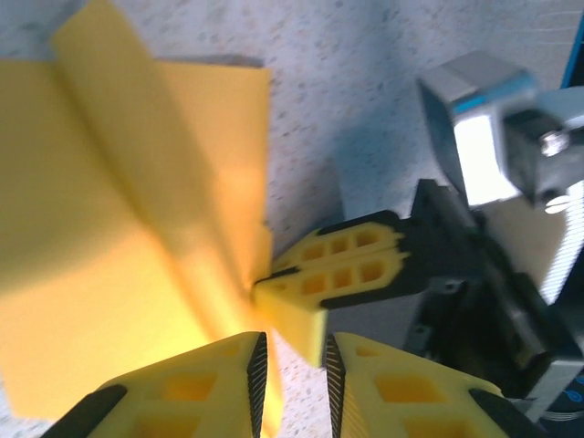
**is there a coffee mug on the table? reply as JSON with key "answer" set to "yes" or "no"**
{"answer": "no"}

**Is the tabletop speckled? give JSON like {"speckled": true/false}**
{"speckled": true}

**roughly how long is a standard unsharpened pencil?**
about 19 cm

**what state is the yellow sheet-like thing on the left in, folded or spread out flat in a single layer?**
folded over

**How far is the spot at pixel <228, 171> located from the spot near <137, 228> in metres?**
0.037

